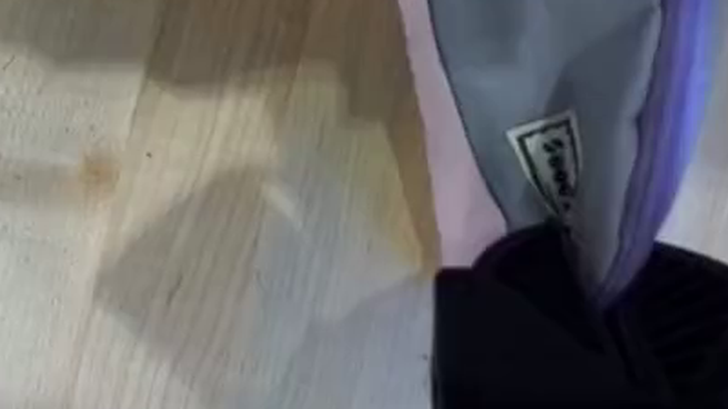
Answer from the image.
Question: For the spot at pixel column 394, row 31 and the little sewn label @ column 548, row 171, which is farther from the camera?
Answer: The spot at pixel column 394, row 31, by depth.

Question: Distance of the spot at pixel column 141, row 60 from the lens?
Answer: 21.2 centimetres, roughly.

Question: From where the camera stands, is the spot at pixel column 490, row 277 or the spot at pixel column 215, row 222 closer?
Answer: Should be the spot at pixel column 490, row 277.

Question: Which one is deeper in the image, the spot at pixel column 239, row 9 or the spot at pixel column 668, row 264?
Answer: It would be the spot at pixel column 239, row 9.

